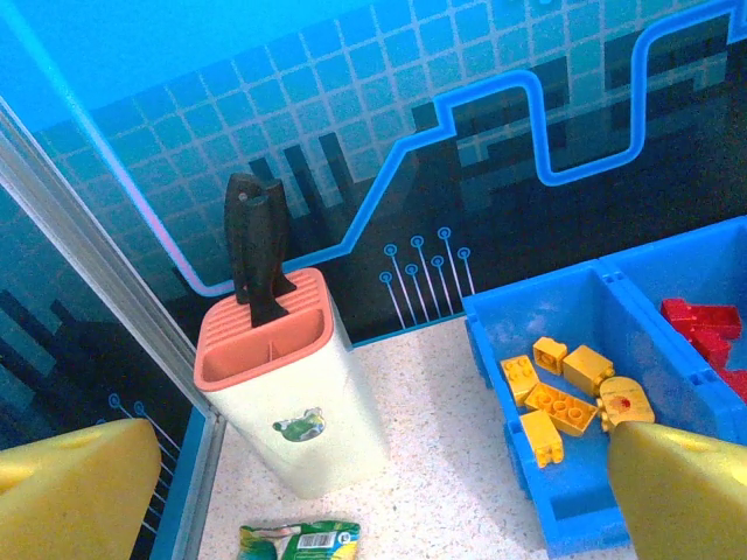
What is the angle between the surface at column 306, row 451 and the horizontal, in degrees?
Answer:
88°
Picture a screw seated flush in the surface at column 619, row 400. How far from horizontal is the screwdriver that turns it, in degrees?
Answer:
86°
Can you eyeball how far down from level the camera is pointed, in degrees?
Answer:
34°
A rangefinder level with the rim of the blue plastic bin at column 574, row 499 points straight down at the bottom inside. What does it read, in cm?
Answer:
10.9 cm
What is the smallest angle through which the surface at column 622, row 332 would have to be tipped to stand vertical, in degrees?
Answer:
3°
